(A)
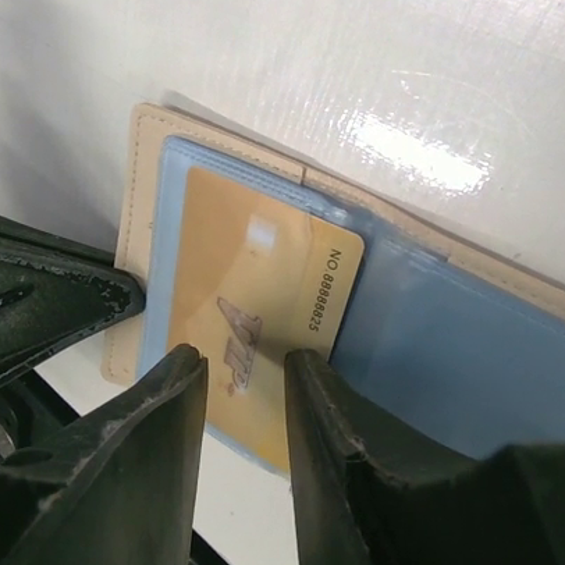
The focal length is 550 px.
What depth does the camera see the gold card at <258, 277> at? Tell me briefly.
That's 0.154 meters.
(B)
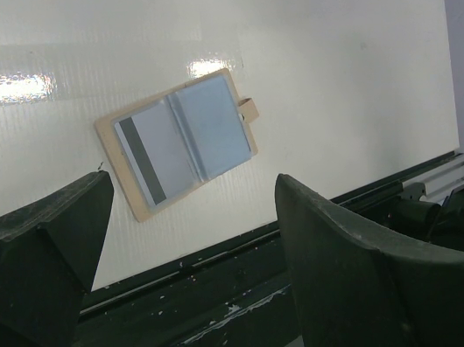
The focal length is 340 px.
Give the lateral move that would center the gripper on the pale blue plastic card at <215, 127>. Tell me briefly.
Just about 0.016 meters right.
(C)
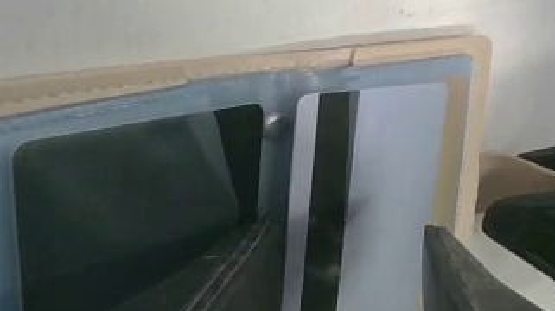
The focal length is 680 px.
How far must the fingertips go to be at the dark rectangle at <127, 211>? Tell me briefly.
The gap is 0.047 meters.
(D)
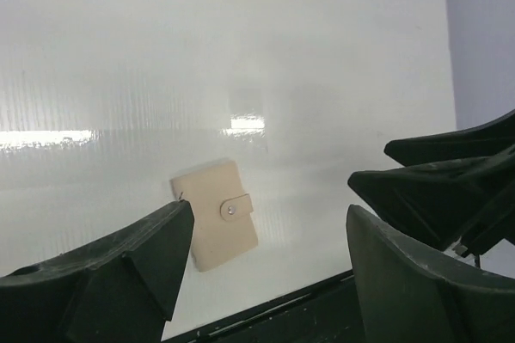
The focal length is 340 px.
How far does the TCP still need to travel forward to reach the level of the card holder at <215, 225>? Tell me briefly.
Roughly 0.100 meters ahead of the tips.
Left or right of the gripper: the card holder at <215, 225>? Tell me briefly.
The card holder at <215, 225>? left.
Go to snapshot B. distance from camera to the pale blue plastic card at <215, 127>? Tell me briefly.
It's 0.351 meters away.
